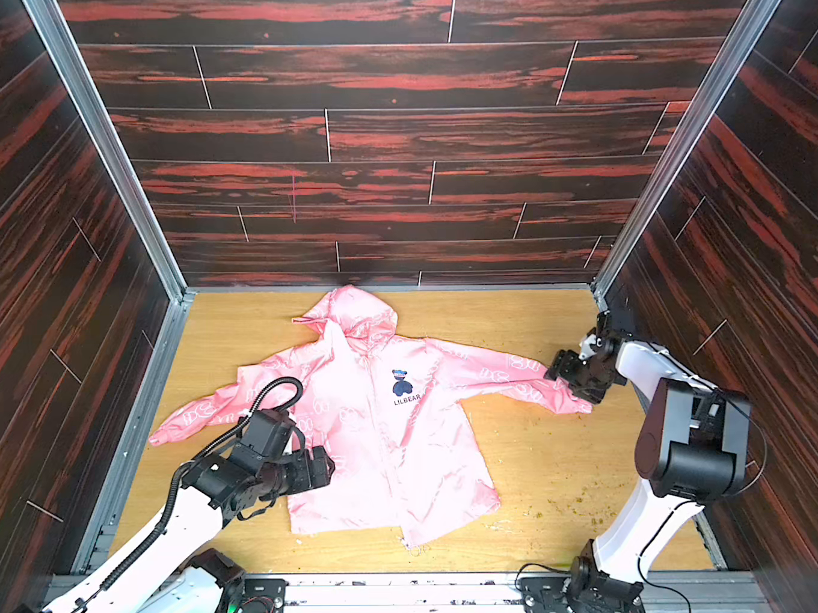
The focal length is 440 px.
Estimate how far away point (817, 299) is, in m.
0.65
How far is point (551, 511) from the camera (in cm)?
85.7
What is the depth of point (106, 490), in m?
0.93
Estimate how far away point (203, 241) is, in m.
1.13
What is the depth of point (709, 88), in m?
0.82
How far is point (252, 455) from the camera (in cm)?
61.7
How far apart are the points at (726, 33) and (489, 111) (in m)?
0.41
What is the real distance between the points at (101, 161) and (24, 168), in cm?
22.5
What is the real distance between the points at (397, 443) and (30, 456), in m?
0.65
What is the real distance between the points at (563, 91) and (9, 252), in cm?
99.9
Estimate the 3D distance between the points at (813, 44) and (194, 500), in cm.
109.2
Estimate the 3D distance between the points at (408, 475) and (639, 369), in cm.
46.2
